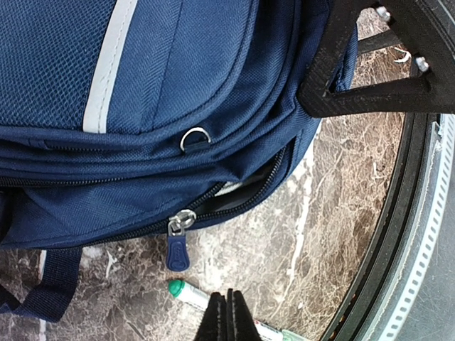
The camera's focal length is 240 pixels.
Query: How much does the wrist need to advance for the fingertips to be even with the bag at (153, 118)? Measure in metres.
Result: 0.016 metres
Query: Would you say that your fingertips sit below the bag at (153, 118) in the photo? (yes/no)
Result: yes
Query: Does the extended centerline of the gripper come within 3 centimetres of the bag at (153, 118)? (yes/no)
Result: no
